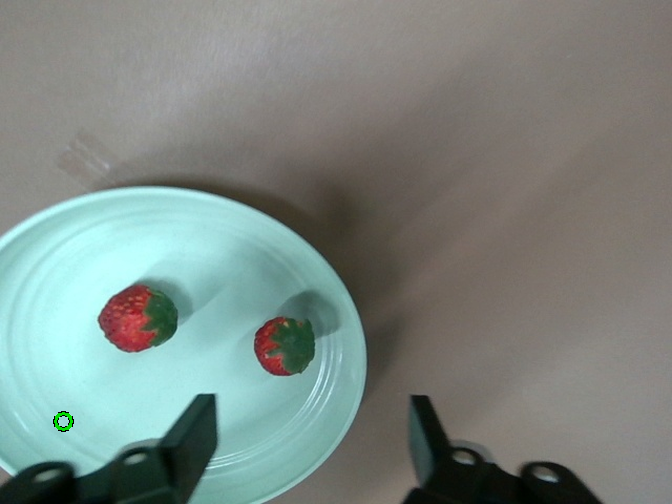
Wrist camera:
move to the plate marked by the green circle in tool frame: 14 cm to the left / 3 cm down / 5 cm forward
